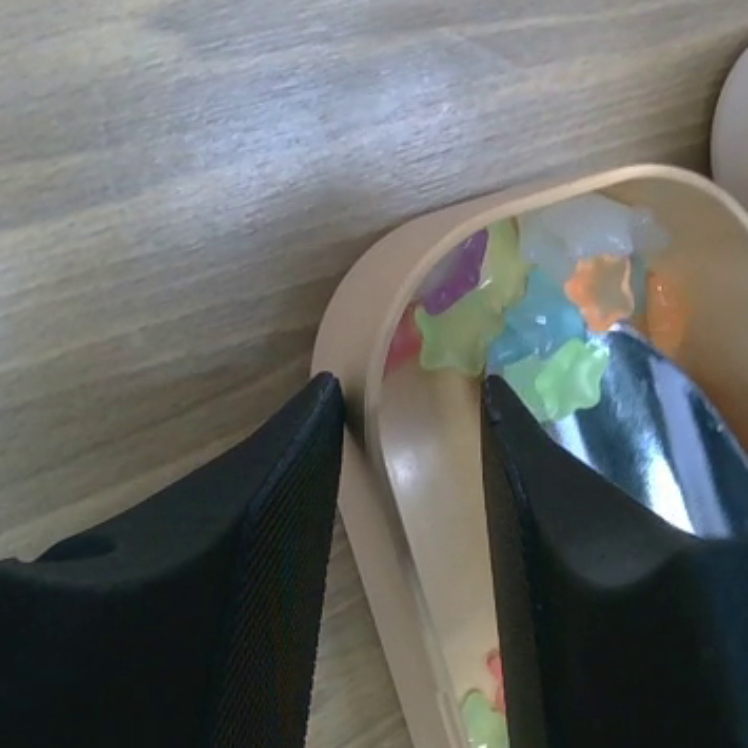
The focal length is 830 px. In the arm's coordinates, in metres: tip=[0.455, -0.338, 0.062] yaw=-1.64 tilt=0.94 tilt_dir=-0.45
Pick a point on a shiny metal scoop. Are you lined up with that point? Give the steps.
Shiny metal scoop: at (654, 437)
Where the gripper would land if it went straight down: (333, 371)
Gap right in the picture ≈ 0.066 m
Gap up in the picture ≈ -0.016 m
Picture right, in the arm's axes = (cos(yaw), sin(yaw)) = (cos(-1.64), sin(-1.64)) = (-0.069, -0.998)
Picture up, in the arm's axes = (-sin(yaw), cos(yaw)) = (0.998, -0.069)
Move = gap right × picture right + gap up × picture up = 0.066 × (-0.069, -0.998) + (-0.016) × (0.998, -0.069) = (-0.021, -0.065) m
Target = tip + move = (0.455, -0.338) + (-0.021, -0.065) = (0.434, -0.403) m
Distance to move = √((-0.021)² + (-0.065)²) = 0.068 m
Lined up (within 0.02 m)? 0.068 ≥ 0.02, so no
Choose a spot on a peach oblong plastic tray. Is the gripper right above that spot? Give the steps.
Peach oblong plastic tray: at (432, 548)
Where the gripper would land if it went straight down: (333, 371)
Gap right in the picture ≈ 0.024 m
Gap up in the picture ≈ -0.043 m
Picture right, in the arm's axes = (cos(yaw), sin(yaw)) = (cos(-1.64), sin(-1.64)) = (-0.069, -0.998)
Picture up, in the arm's axes = (-sin(yaw), cos(yaw)) = (0.998, -0.069)
Move = gap right × picture right + gap up × picture up = 0.024 × (-0.069, -0.998) + (-0.043) × (0.998, -0.069) = (-0.045, -0.021) m
Target = tip + move = (0.455, -0.338) + (-0.045, -0.021) = (0.410, -0.359) m
Distance to move = √((-0.045)² + (-0.021)²) = 0.050 m
Lined up (within 0.02 m)? 0.050 ≥ 0.02, so no
